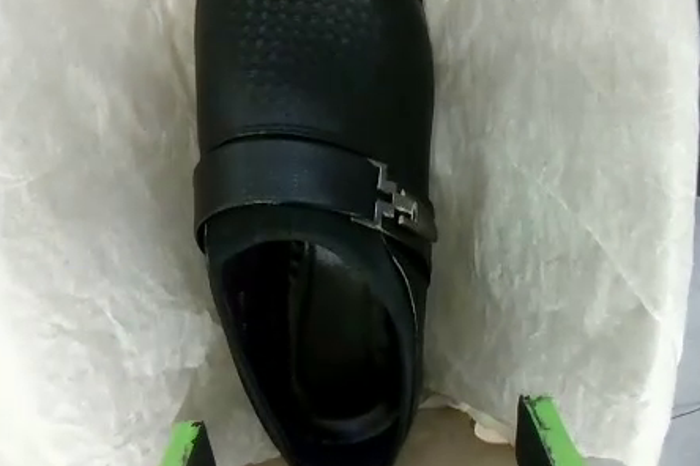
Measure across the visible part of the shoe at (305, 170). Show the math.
True size ≈ 8.5 cm
Endpoints: (195, 172), (427, 168)
Apparent size = sqrt((427 - 195)^2 + (172 - 168)^2) = 232 px
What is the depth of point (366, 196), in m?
0.185
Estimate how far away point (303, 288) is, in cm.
22.0
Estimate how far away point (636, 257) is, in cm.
15.3
